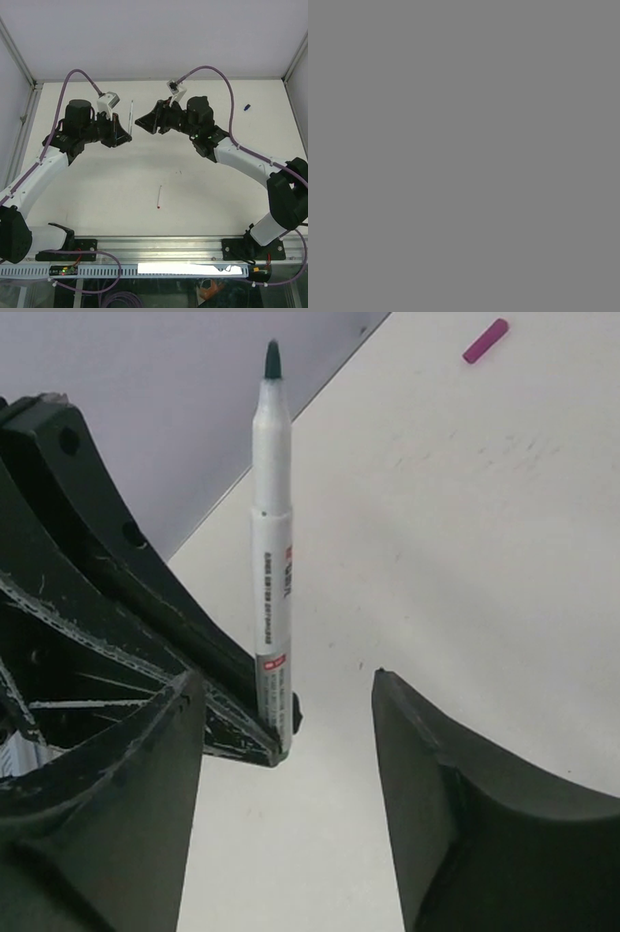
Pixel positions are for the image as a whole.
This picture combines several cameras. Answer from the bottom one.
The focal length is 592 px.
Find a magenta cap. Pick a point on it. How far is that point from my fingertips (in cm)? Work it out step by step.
Where the fingertips would meet: pixel (291, 680), depth ≈ 14.9 cm
Magenta cap: pixel (485, 341), depth ≈ 49.3 cm
Ahead = object depth - fingertip depth = 49.3 - 14.9 = 34.4 cm
Right of the fingertips ≈ 16.0 cm
Down from the fingertips ≈ -24.3 cm
Distance = √(ahead² + right² + down²) = √(34.4² + 16.0² + (-24.3)²) = 45.1 cm
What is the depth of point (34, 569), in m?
0.152
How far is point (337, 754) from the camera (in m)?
0.408
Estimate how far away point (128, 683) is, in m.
0.179
